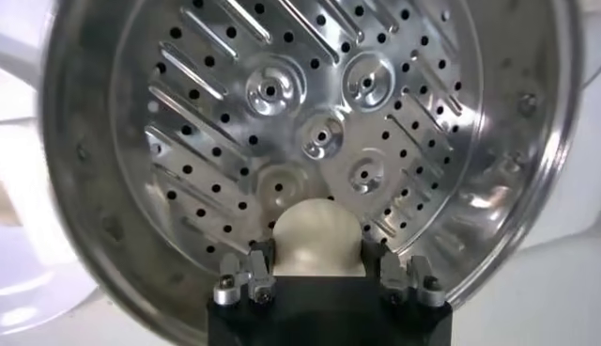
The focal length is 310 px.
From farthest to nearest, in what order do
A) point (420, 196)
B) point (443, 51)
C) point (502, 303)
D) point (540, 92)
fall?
point (502, 303) → point (420, 196) → point (443, 51) → point (540, 92)

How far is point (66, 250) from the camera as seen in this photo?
17.0cm

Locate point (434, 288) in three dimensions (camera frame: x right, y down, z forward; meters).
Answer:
(0.063, 0.055, 0.148)

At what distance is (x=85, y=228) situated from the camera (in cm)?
14.9

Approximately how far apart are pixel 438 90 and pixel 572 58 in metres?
0.082

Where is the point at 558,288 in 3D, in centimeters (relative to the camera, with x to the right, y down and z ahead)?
(40.5, 18.1, 48.5)

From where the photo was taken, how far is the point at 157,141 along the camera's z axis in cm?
20.6

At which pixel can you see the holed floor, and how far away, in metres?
(310, 122), 0.228 metres

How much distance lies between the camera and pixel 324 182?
0.248 m

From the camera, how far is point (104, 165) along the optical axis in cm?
17.9

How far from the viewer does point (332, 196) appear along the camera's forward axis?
0.834 feet

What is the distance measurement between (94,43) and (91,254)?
0.102 meters

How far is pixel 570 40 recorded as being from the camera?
0.177 m

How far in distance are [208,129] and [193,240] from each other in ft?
0.291

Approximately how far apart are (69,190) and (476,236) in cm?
26.6

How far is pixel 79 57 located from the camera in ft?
0.444

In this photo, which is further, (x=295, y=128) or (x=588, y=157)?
(x=588, y=157)

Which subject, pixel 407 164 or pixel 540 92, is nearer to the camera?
pixel 540 92
